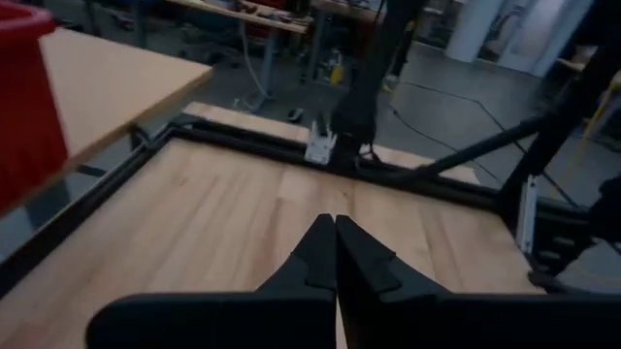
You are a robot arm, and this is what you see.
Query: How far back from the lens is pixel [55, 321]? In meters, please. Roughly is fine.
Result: 0.33 m
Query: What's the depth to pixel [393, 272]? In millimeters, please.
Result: 67 mm
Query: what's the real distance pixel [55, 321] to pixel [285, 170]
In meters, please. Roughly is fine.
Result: 0.43 m
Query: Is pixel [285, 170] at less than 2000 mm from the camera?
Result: Yes
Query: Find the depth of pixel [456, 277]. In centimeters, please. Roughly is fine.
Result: 50 cm
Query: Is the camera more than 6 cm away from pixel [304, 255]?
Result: Yes
